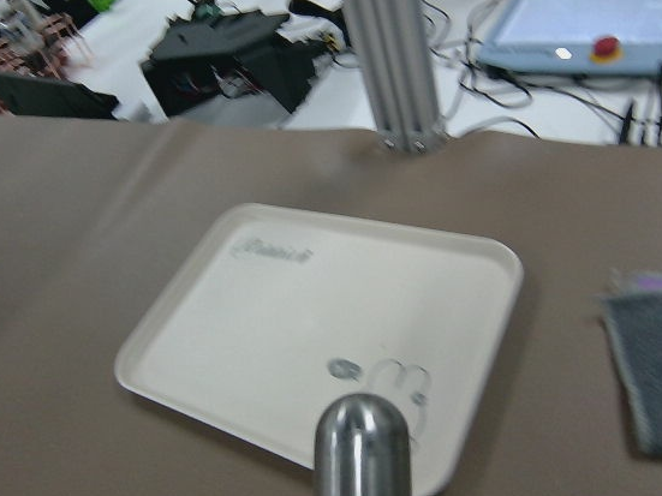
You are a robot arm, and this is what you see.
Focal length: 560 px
Work out how far pixel (463, 105) is from the camera's viewpoint.
Answer: around 78.1 cm
Which is nearer in depth, pixel (57, 478) or pixel (386, 418)?
Answer: pixel (386, 418)
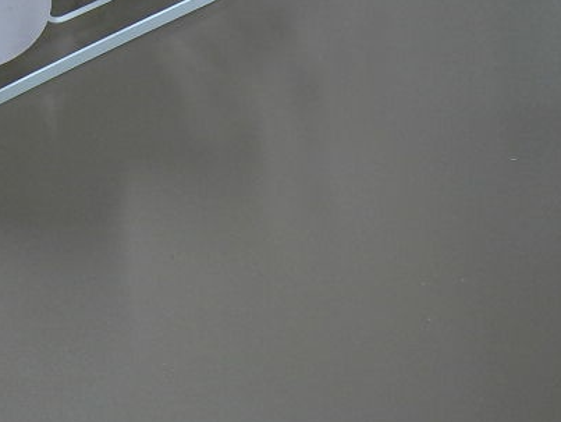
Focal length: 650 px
Work out how far pixel (92, 46) is from the camera's viewpoint.
Answer: around 39.7 cm
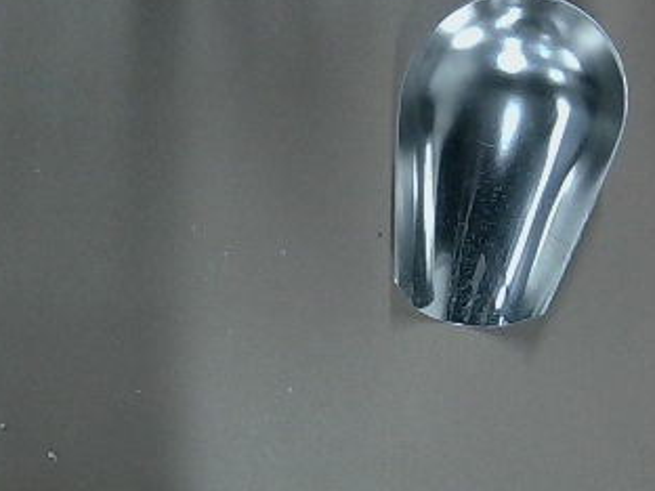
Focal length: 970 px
Work out how far pixel (511, 105) is from the camera's viewpoint.
Answer: around 42.5 cm
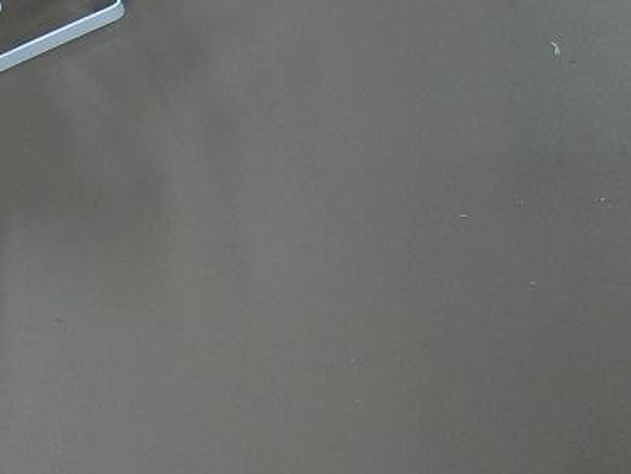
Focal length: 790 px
Work out how far pixel (609, 381) is from the camera's viewpoint.
Answer: around 40.9 cm
